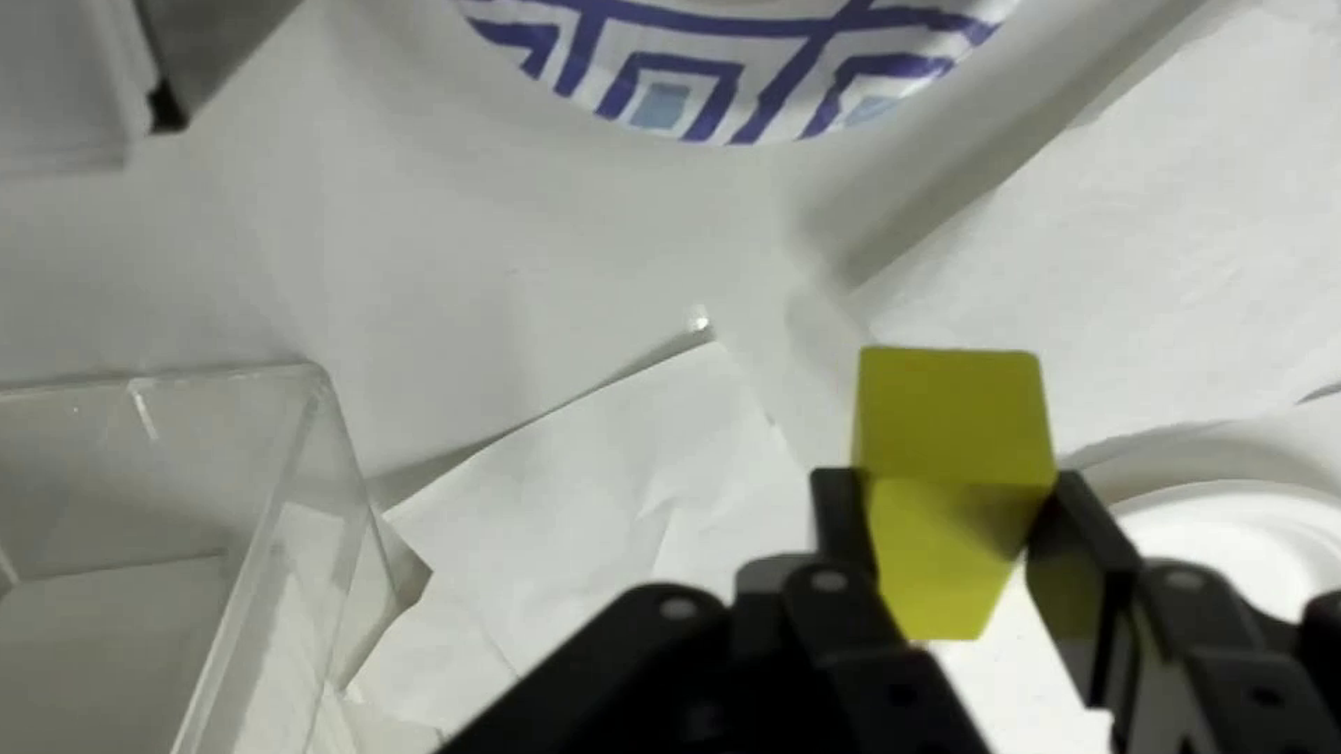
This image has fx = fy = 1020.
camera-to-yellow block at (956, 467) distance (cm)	15.7
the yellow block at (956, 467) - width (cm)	2.8
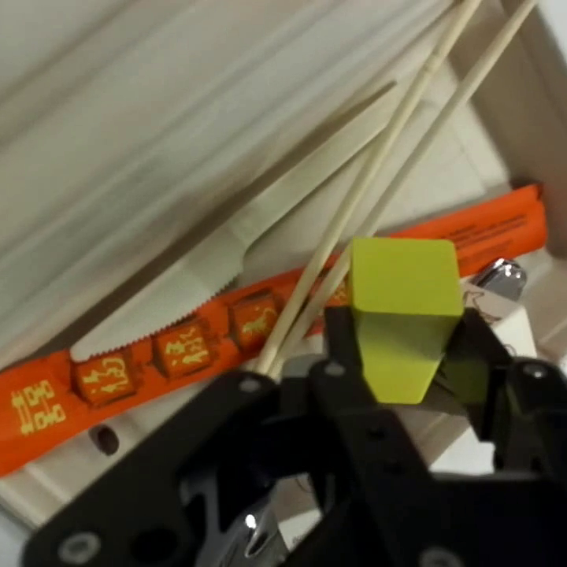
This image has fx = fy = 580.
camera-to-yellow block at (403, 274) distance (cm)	16.2
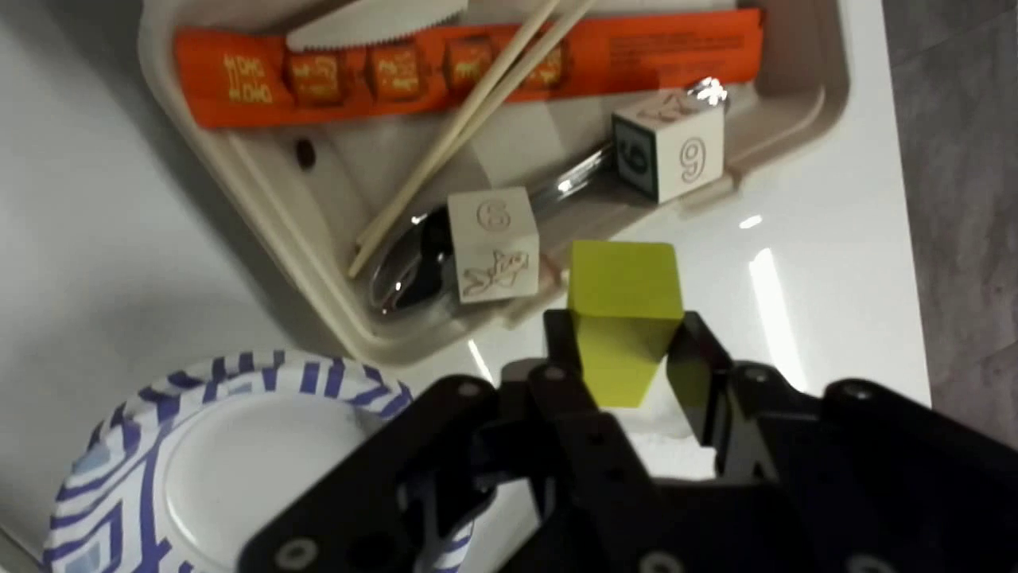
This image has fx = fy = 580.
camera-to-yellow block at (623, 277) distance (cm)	16.2
